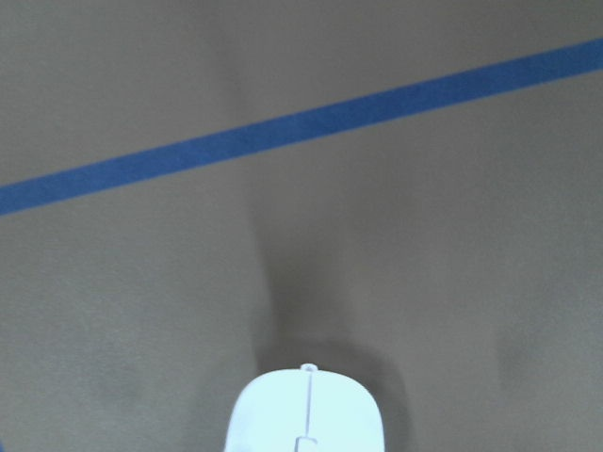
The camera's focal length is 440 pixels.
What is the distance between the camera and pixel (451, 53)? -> 0.149 m.
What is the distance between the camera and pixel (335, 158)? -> 0.156 m.
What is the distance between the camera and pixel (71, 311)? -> 0.169 m.
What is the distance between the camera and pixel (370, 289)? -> 0.166 m.
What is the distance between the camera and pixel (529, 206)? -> 0.159 m.
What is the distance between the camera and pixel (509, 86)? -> 0.151 m.
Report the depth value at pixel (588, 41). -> 0.148 m from the camera.
